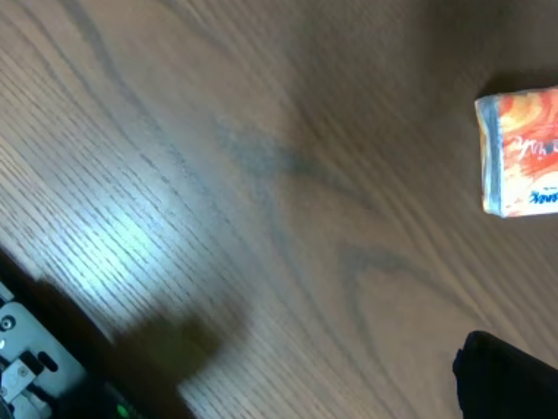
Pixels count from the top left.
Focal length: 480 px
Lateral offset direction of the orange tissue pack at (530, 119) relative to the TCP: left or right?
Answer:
Measured against the claw, the orange tissue pack at (530, 119) lies right.
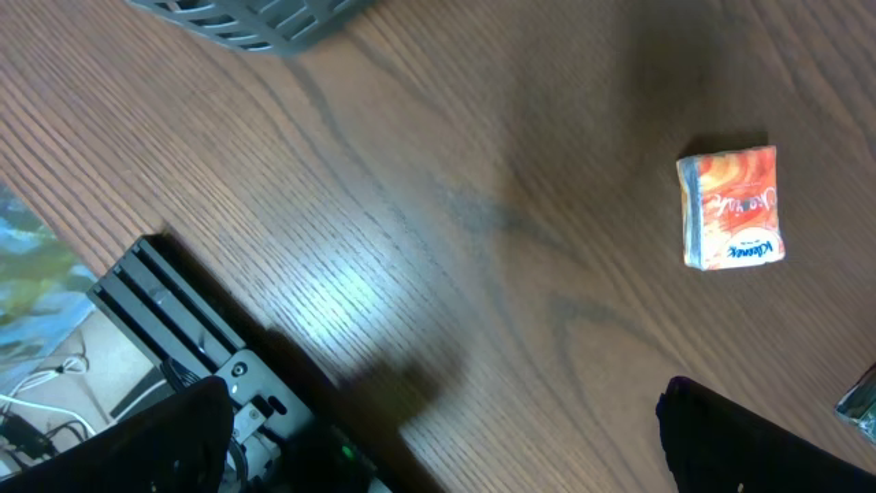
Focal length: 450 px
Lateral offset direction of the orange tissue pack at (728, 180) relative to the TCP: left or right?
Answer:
Measured against the claw, the orange tissue pack at (728, 180) lies right.
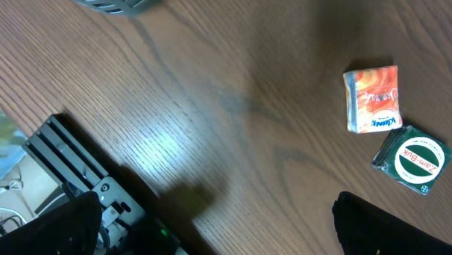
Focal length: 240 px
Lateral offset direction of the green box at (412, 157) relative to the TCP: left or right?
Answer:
Measured against the claw, the green box at (412, 157) lies right.
